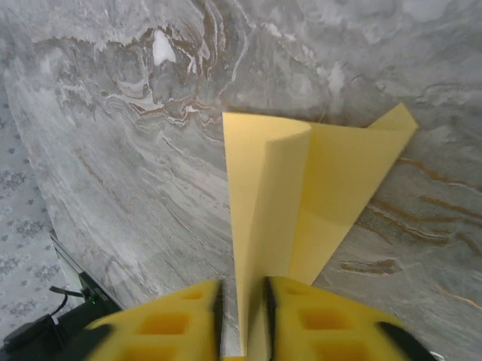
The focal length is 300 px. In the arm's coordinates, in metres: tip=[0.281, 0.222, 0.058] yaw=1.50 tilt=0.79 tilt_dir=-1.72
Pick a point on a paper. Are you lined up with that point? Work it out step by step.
Paper: pixel (303, 180)
Where the gripper would land, going straight down: (268, 274)
Offset right in the picture ≈ -0.005 m (as if seen from straight overhead; perspective puts the point's pixel right of the landing spot)
Offset up in the picture ≈ 0.027 m
Picture right, in the arm's axes = (cos(yaw), sin(yaw)) = (cos(1.50), sin(1.50)) = (0.071, 0.997)
Picture up, in the arm's axes = (-sin(yaw), cos(yaw)) = (-0.997, 0.071)
Move = offset right × picture right + offset up × picture up = -0.005 × (0.071, 0.997) + 0.027 × (-0.997, 0.071) = (-0.027, -0.003) m
New position = tip + move = (0.281, 0.222) + (-0.027, -0.003) = (0.254, 0.219) m
Distance to move = √((-0.027)² + (-0.003)²) = 0.027 m
Lined up (within 0.02 m)? 0.027 ≥ 0.02, so no
